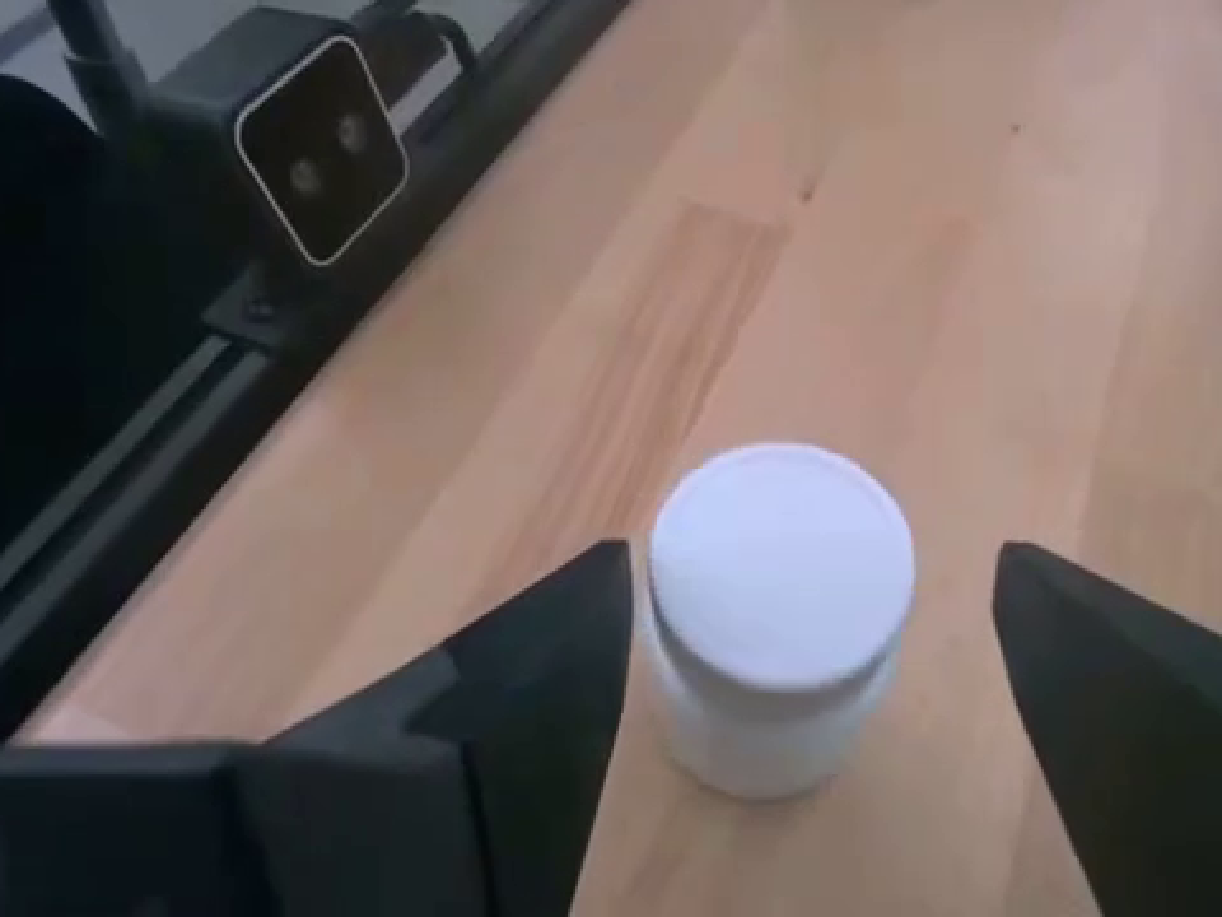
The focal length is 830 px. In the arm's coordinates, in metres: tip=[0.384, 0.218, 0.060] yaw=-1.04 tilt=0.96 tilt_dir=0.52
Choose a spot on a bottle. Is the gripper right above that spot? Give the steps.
Bottle: pixel (780, 612)
Spot straight below the gripper: (814, 596)
Offset right in the image ≈ -0.005 m
Offset up in the image ≈ -0.004 m
Image right, in the arm's axes = (cos(yaw), sin(yaw)) = (cos(-1.04), sin(-1.04)) = (0.506, -0.862)
Image up, in the arm's axes = (-sin(yaw), cos(yaw)) = (0.862, 0.506)
Move = offset right * image right + offset up * image up = -0.005 * (0.506, -0.862) + (-0.004) * (0.862, 0.506) = (-0.006, 0.002) m
Goal = tip + move = (0.384, 0.218) + (-0.006, 0.002) = (0.378, 0.220) m
Distance to move = sqrt((-0.006)^2 + 0.002^2) = 0.006 m
Lined up (within 0.02 m)? 0.006 < 0.02, so yes
